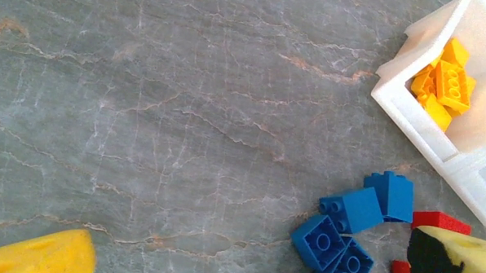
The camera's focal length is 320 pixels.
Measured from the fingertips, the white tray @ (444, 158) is 31.1 centimeters away.
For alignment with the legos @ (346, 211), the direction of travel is right.
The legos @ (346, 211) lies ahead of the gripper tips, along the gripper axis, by 14.0 centimeters.
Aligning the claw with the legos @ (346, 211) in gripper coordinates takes 8.1 centimeters right and 10.7 centimeters down.
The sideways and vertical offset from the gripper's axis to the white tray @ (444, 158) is 20.2 centimeters right and 10.1 centimeters down.
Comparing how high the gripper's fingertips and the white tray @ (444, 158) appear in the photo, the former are lower.
